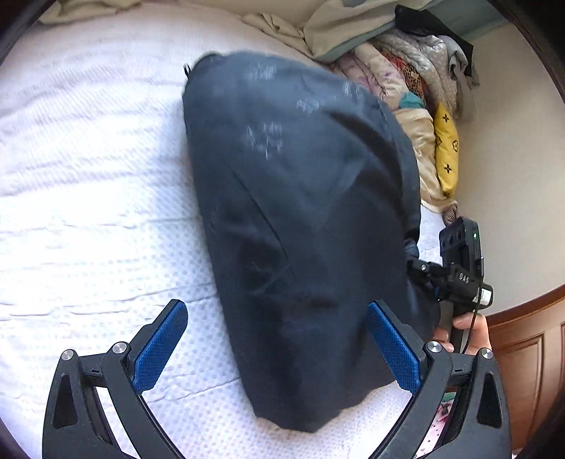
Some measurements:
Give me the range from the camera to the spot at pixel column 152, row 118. ~7.1 inches
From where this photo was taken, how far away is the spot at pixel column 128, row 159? ~6.1 inches
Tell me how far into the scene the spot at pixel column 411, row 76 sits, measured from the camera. ~17.4 inches
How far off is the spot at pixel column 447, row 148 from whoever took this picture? ~20.5 inches
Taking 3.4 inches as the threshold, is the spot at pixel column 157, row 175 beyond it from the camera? Yes
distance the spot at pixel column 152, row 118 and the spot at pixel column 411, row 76 ~29.1 inches
